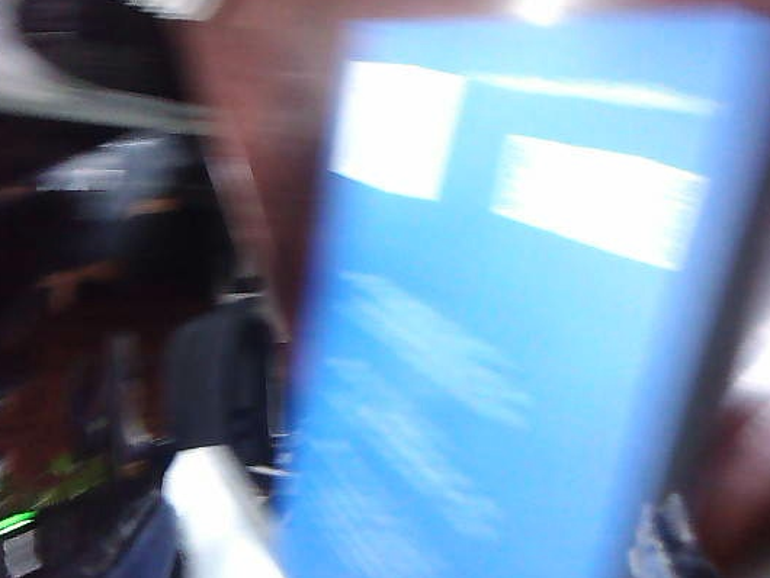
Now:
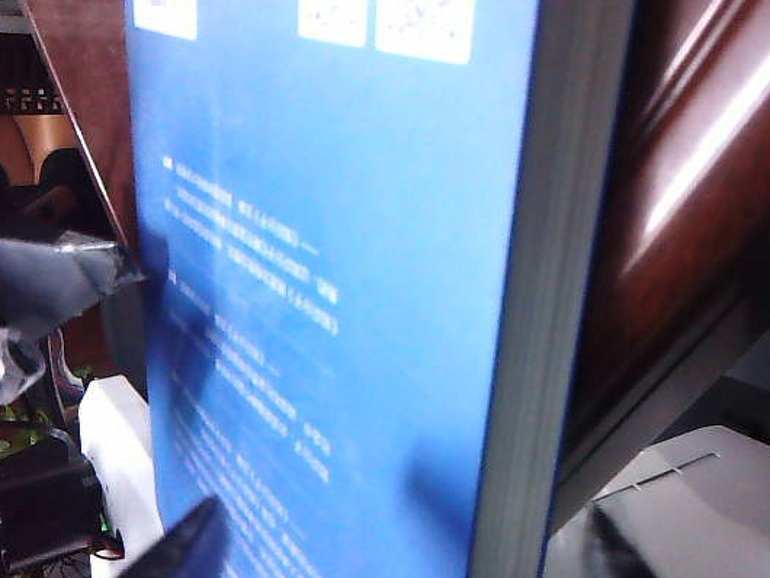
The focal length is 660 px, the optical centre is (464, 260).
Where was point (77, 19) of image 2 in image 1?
[256, 142]
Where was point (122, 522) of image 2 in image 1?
out of view
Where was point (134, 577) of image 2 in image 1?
on the gripper
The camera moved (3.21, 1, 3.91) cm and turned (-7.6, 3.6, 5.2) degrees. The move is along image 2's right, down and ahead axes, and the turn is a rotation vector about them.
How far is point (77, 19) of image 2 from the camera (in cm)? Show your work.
Same point in image 1: (256, 142)
Lens distortion: small
Without the rotation = (256, 142) rotated by (7.6, -3.6, -5.2) degrees = (187, 68)
Disparity in x = 187 - 77 = 110 px
Pixels from centre = 187 - 464 = -277 px
Depth = (focal length · move right - pixels from centre · move ahead) / disparity = (660 · 3.21 - (-277) · 3.91) / 110 = (2118.6 - (-1083.07)) / 110 = 3201.67 / 110 = 29.1 cm
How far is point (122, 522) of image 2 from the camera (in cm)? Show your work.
Same point in image 1: out of view, so can't triangulate
Depth ≈ 44.1 cm
